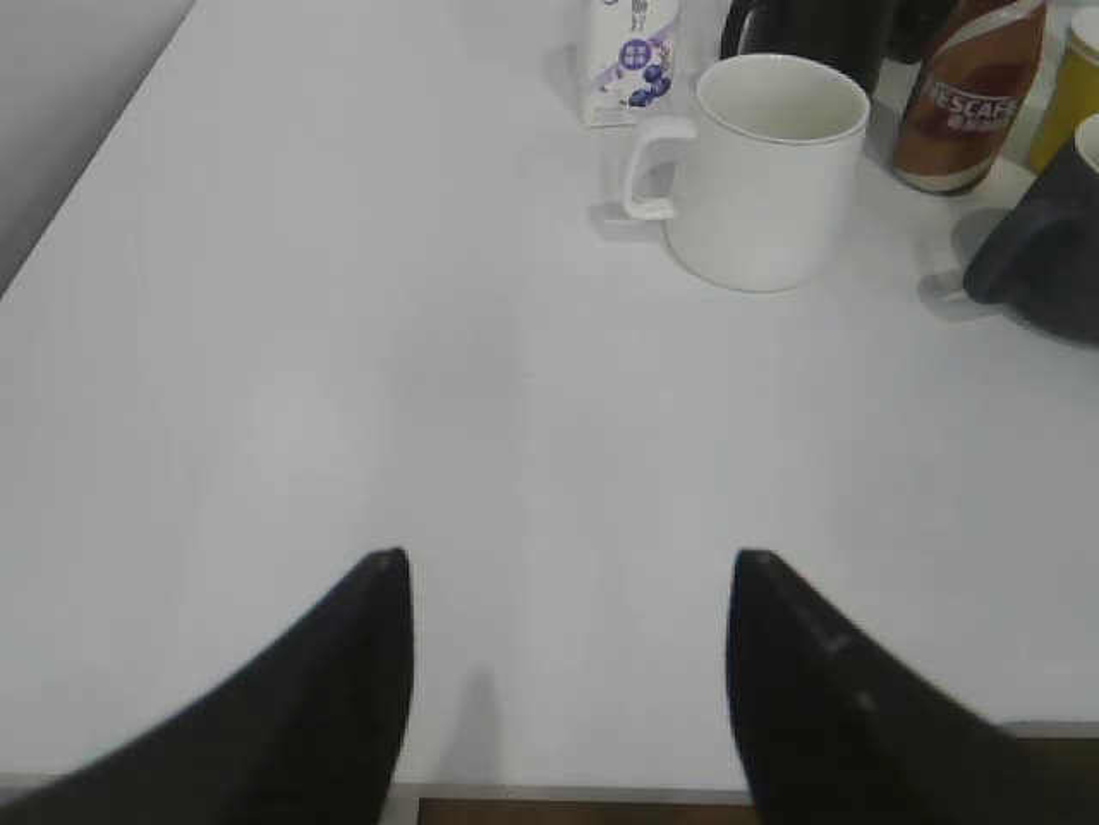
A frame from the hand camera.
The breadth of the white cup is about 4.2 in.
